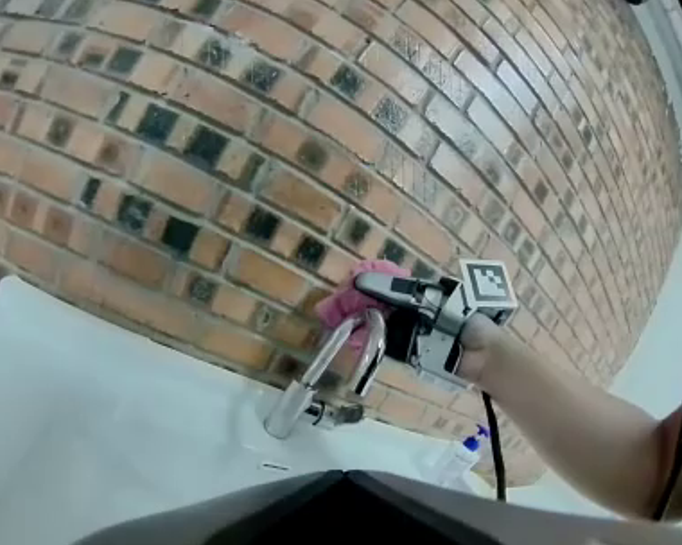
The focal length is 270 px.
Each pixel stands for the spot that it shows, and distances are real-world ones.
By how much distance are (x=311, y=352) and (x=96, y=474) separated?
1.154ft

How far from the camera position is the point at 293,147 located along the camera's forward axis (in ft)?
1.224

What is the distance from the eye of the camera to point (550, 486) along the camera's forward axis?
31.84 inches

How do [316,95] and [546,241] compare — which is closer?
[316,95]

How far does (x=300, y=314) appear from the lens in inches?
16.72

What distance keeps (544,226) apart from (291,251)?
1.774 feet

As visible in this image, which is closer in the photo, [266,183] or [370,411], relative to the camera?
[266,183]

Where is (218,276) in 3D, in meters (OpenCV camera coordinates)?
(-0.179, 0.002, 0.378)

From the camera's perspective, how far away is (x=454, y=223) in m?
0.467

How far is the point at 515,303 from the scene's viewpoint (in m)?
0.289

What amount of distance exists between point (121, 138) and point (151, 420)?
0.382 m

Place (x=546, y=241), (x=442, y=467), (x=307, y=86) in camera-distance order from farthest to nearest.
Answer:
(x=546, y=241)
(x=442, y=467)
(x=307, y=86)

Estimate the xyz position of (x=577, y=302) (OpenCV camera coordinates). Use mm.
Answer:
(662, 52, 627)

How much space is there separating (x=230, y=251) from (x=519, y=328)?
0.632 m

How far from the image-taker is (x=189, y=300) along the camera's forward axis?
37.1 cm

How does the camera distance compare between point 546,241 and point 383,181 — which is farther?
point 546,241

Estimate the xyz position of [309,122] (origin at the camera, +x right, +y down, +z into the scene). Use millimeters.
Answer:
(-42, -213, 371)

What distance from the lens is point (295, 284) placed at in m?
0.413

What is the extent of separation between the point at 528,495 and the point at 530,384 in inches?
41.11

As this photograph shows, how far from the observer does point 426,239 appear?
18.05 inches

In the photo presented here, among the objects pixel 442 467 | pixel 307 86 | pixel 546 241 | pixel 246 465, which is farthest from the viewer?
pixel 546 241

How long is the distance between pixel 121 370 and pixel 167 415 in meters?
0.095

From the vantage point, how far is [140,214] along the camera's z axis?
1.081ft
